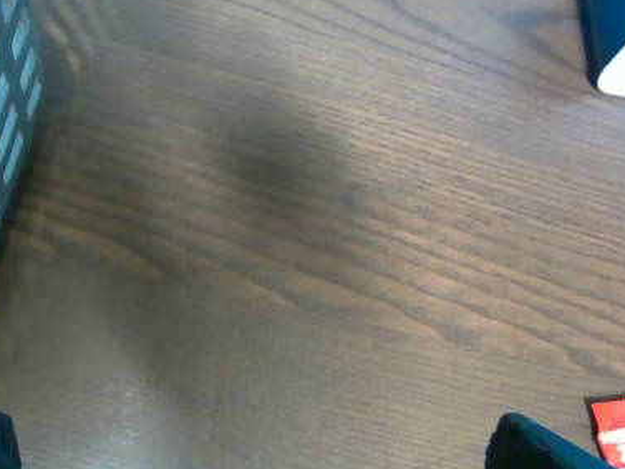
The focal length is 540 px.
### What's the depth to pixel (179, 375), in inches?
10.7 inches

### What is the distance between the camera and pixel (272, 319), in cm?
29.5 centimeters

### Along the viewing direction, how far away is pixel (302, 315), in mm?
301 millimeters

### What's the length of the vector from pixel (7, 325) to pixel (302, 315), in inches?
6.1 inches

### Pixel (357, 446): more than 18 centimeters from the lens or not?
yes

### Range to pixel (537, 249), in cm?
35.7 centimeters

